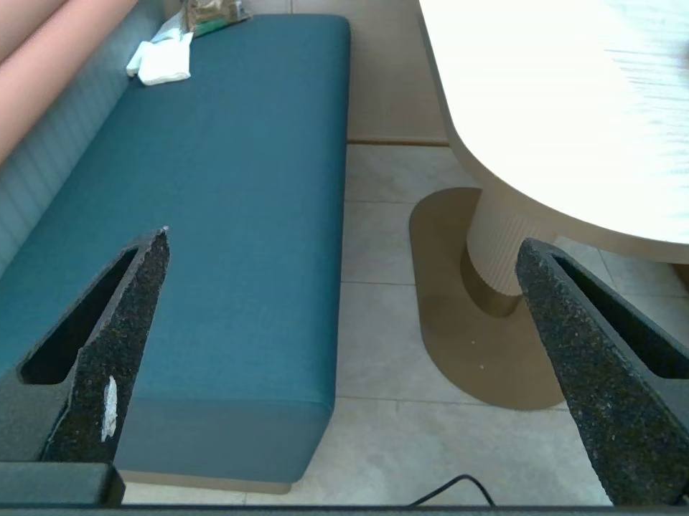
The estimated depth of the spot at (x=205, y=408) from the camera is 53.8 centimetres.
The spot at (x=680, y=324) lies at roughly 121.1 centimetres from the camera.
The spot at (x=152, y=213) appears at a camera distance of 72.2 centimetres.
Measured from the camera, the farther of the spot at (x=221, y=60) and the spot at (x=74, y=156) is the spot at (x=221, y=60).
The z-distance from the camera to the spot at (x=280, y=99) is 95.7 centimetres.
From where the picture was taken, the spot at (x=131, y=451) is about 67.0 centimetres away.
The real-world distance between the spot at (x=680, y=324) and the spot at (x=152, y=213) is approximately 124.5 centimetres.
